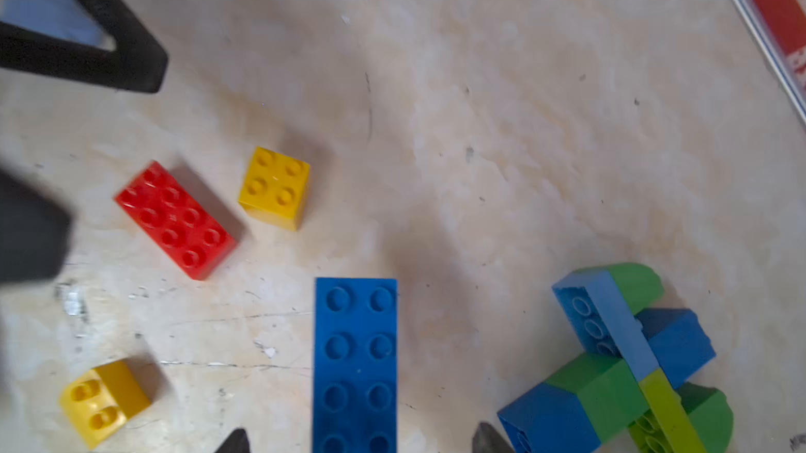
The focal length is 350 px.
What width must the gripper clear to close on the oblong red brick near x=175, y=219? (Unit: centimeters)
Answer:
Something like 3 cm.
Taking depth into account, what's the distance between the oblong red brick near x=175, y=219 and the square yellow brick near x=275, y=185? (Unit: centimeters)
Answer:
It's about 6 cm.
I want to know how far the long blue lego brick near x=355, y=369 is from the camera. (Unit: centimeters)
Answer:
Depth: 13 cm.
